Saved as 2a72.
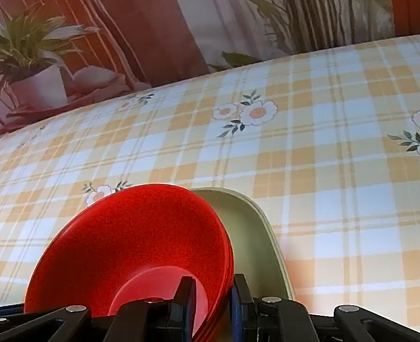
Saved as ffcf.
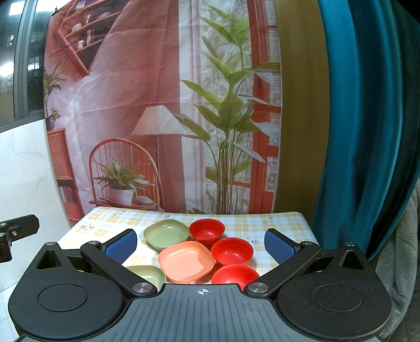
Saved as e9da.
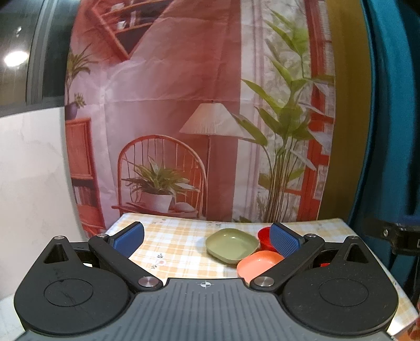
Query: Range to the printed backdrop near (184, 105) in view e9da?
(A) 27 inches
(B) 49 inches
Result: A
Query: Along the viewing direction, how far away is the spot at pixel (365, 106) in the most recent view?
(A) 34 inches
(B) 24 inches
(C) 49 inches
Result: B
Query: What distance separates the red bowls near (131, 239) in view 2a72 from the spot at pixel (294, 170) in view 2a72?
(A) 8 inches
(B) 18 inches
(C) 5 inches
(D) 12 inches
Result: C
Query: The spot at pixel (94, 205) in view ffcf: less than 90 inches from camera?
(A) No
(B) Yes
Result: B
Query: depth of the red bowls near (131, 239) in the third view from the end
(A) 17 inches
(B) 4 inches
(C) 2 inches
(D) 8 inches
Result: D
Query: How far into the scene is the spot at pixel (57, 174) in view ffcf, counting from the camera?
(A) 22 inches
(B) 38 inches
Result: B
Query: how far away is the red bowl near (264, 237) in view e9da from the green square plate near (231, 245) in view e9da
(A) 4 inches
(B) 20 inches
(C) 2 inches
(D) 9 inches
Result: A
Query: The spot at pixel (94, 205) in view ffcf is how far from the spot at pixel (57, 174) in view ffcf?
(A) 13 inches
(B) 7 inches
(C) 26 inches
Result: A
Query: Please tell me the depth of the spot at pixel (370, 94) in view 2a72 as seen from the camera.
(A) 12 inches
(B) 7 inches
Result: A
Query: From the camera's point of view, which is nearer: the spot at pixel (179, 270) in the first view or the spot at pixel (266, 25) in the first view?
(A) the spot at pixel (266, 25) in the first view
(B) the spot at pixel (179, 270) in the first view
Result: B
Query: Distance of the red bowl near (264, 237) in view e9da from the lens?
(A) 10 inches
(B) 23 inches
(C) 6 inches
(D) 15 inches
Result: B
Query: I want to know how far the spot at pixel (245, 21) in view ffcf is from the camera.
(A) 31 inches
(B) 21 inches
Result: B
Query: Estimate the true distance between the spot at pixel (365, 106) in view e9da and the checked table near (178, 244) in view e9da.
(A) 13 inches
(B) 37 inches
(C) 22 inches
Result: B
